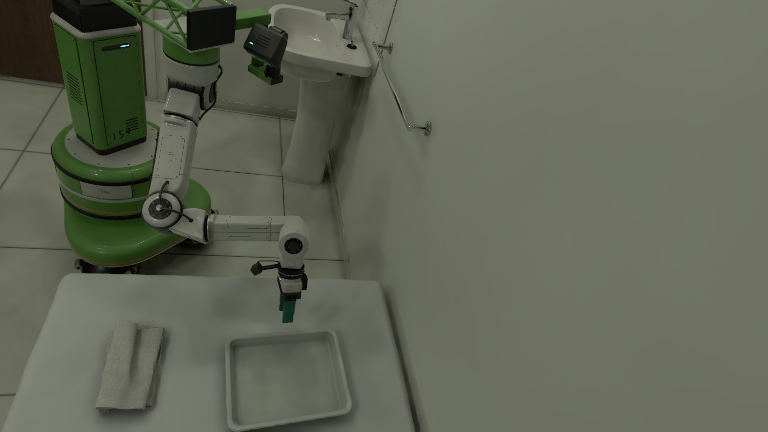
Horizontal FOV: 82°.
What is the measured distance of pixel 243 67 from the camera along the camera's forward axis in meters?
2.697

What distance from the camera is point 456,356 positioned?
1.116 m

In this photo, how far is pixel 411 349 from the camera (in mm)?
1377

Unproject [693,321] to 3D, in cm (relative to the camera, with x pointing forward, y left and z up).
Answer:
(56.4, -39.3, -13.4)

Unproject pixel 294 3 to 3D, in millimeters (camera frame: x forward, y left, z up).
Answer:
(2499, 503, 1195)

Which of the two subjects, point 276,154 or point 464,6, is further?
point 276,154

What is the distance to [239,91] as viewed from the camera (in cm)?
279.8

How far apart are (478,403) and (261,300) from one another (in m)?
0.725

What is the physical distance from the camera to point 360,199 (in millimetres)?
2029

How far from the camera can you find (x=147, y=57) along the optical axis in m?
2.538

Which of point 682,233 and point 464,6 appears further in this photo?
point 464,6

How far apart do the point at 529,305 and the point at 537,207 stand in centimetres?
19.2

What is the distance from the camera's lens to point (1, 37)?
2340 millimetres

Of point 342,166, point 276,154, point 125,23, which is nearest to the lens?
point 125,23

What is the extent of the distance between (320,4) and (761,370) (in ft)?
8.463

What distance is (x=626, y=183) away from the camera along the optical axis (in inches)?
26.56

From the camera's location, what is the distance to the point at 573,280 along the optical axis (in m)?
0.762

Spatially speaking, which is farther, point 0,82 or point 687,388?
point 0,82

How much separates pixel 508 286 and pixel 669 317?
360mm

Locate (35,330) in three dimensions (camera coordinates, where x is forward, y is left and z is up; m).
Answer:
(1.553, 1.218, -0.400)

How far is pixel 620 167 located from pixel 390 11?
1376mm

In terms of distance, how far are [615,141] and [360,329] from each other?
37.92 inches

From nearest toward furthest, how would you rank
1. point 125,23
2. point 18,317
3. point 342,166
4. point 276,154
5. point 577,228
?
point 577,228, point 125,23, point 18,317, point 342,166, point 276,154
